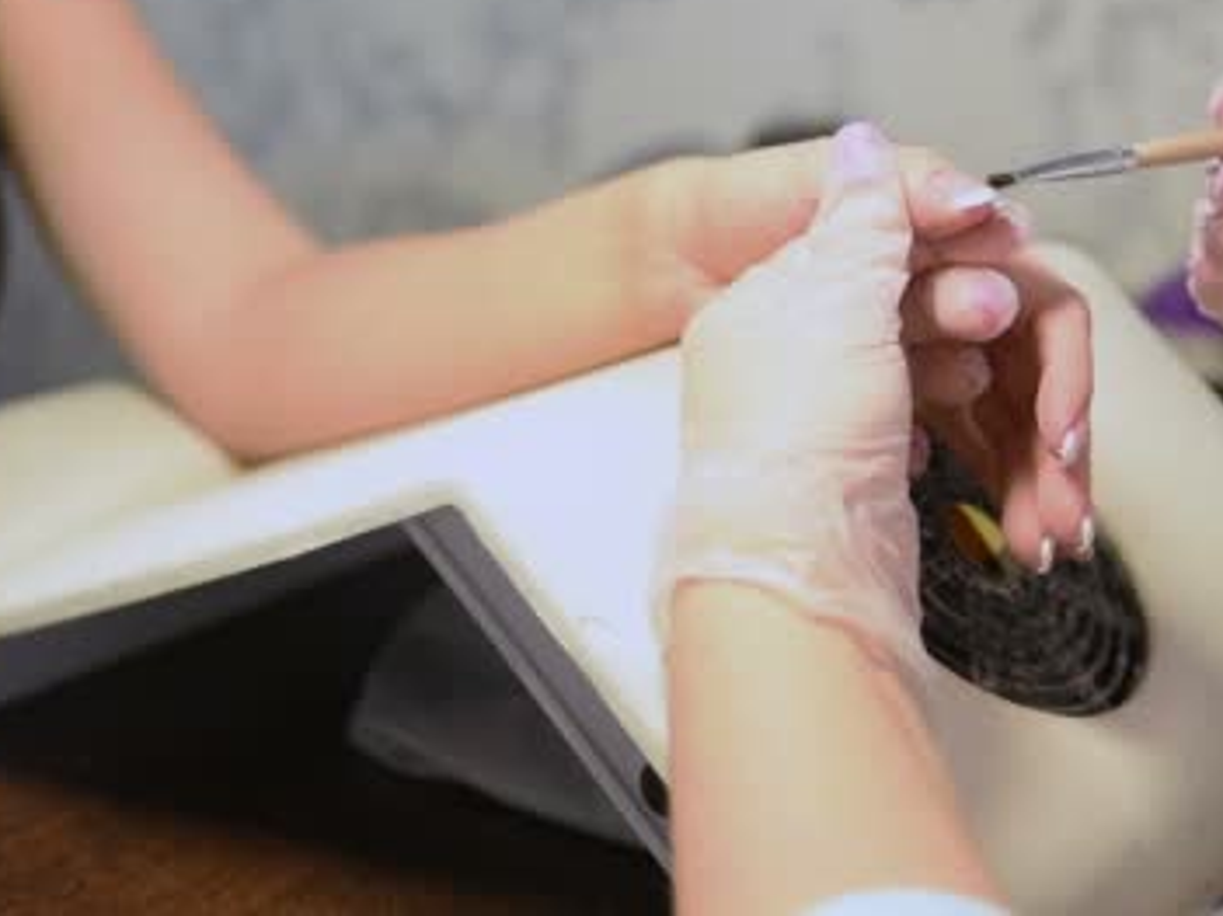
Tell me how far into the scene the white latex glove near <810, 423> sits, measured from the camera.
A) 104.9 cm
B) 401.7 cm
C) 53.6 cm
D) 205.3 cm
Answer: A
